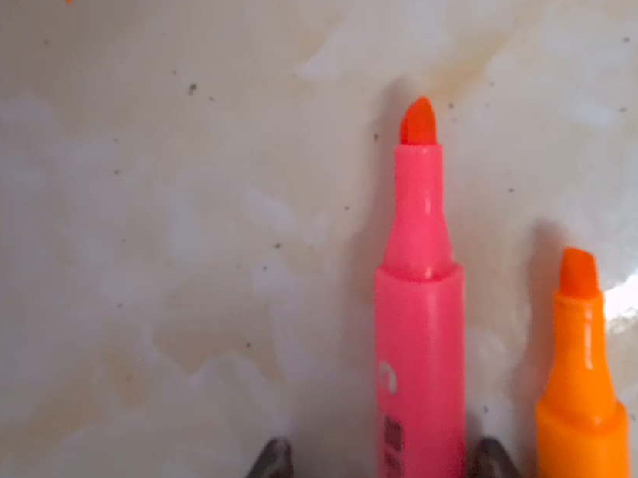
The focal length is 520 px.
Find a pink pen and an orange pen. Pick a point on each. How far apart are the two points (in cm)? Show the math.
Pink pen: at (421, 279), depth ≈ 8.2 cm
Orange pen: at (579, 410), depth ≈ 8.4 cm
Offset in the image plane ≈ 3.3 cm
Depth offset = 8.4 - 8.2 = 0.2 cm
Total distance = √(offset in the image plane² + depth offset²) = √(3.3² + 0.2²) = 3.3 cm
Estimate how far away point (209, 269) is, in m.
0.095
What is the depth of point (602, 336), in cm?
8.4
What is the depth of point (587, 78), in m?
0.089
